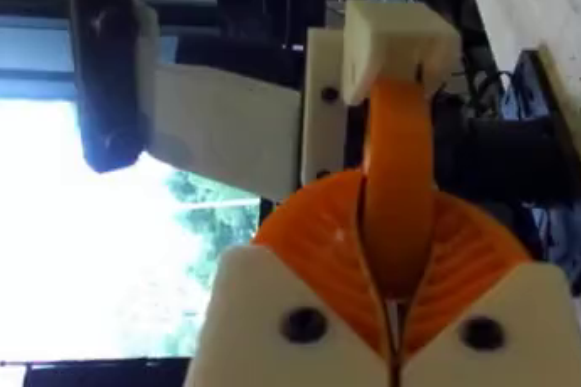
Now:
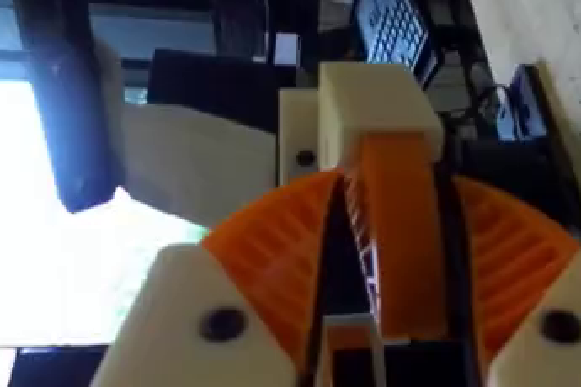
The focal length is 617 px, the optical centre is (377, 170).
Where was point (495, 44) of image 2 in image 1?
[499, 33]
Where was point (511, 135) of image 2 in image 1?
[514, 116]
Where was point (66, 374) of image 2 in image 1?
[80, 382]
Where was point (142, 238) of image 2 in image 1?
[152, 250]
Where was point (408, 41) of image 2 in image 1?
hidden
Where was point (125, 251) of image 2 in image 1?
[135, 264]
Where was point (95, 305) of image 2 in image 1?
[106, 317]
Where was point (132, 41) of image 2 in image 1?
hidden
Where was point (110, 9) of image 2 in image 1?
hidden
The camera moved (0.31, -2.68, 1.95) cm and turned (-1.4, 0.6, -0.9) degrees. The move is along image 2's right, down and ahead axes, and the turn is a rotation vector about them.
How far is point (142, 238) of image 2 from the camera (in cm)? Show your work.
In image 1: (152, 250)
Lens distortion: small
Corrected for the turn = (152, 250) rotated by (1.4, -0.6, 0.9) degrees = (144, 231)
Parallax in y = 231 - 238 = -7 px, too small to triangulate
Depth by eye: about 277.1 cm
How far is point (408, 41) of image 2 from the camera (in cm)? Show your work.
In image 1: hidden, so can't triangulate
Depth by eye: about 75.1 cm
